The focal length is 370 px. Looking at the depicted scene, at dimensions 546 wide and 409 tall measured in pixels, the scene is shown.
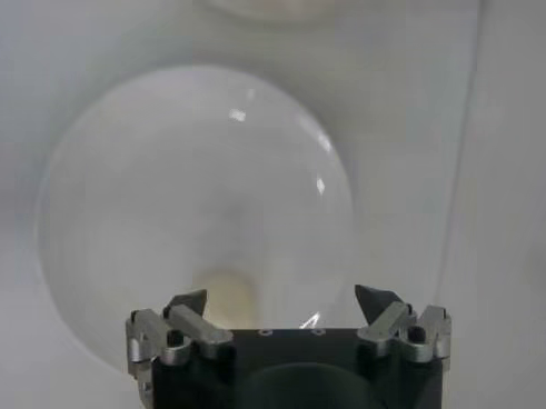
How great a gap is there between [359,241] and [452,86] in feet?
0.79

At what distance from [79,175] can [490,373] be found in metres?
0.49

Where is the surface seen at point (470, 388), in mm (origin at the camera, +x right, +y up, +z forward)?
(238, -221, 437)

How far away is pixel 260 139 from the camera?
0.39 m

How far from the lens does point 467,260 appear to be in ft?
1.54

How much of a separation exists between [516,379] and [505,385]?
0.02 metres

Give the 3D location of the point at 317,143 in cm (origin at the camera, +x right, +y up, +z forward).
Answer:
(4.8, 6.5, 39.7)

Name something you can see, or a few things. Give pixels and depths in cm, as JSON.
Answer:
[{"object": "baozi", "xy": [226, 298], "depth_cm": 38.5}]

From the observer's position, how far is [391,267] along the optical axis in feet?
1.53

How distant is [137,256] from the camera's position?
0.35m

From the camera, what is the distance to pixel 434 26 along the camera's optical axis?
470 mm

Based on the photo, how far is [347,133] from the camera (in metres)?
0.43

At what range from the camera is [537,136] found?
41.3 cm

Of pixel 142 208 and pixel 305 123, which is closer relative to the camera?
pixel 142 208

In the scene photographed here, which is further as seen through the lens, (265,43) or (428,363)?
(265,43)

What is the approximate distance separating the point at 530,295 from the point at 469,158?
18.4 cm

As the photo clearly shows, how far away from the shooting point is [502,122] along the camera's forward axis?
0.45 m

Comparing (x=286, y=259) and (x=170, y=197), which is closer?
(x=170, y=197)
